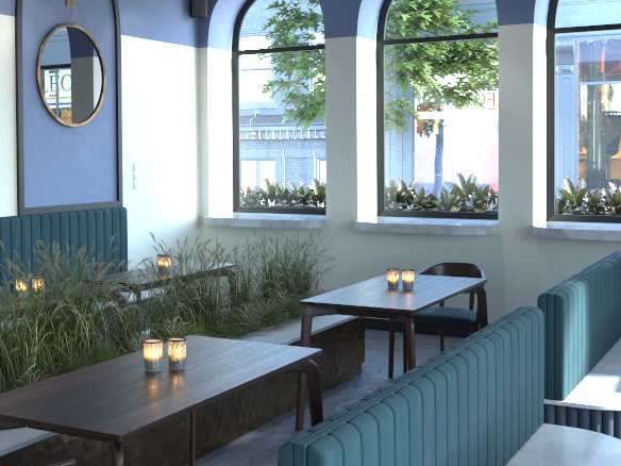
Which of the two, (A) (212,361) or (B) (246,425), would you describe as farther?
(B) (246,425)

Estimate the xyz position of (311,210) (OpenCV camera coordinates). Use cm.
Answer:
(0, -23, 947)

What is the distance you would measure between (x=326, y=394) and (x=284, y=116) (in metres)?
3.87

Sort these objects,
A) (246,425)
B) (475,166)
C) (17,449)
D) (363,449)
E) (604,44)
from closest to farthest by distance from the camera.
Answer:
(363,449) → (17,449) → (246,425) → (604,44) → (475,166)

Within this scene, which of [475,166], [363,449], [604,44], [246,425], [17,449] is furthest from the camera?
[475,166]

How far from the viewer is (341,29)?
865 centimetres

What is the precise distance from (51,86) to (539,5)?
4.12 metres

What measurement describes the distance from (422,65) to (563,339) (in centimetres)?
481

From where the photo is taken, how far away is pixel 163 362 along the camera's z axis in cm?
391

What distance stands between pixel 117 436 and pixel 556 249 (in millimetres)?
5720

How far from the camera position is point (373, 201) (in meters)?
9.07

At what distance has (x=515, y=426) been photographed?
371 cm

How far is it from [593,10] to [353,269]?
309 centimetres

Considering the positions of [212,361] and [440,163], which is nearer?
[212,361]

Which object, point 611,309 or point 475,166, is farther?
point 475,166

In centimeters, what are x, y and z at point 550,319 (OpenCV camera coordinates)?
(112, 40, 453)

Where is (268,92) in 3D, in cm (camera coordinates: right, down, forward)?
(-43, -144, 959)

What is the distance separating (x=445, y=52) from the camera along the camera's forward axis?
8.76 metres

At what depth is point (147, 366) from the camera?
3740 millimetres

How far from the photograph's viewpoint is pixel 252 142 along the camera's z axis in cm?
972

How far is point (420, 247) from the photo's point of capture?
848 centimetres

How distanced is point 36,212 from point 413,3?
401 centimetres

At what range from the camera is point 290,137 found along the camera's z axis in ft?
31.2
